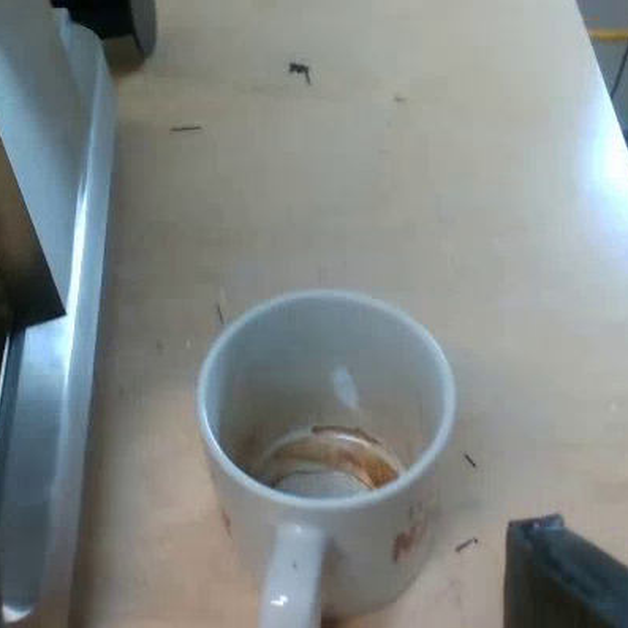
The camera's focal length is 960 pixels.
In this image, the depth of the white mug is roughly 14 inches.
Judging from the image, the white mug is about 5 inches long.
